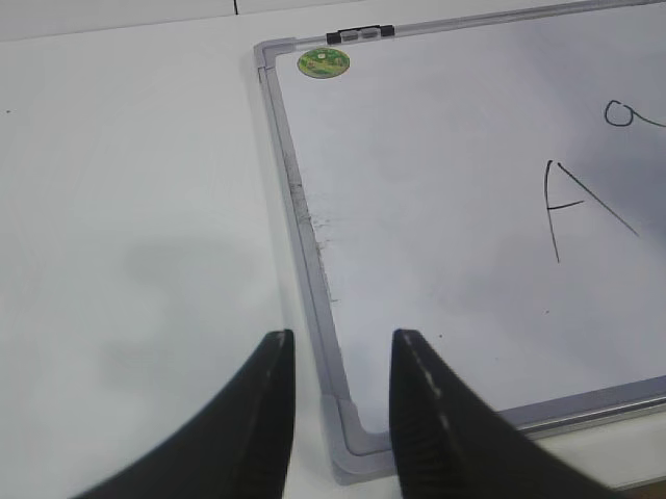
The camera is 32 cm above the tabletop.
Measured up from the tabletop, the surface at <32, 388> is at 0 cm.
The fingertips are 20 cm off the tabletop.
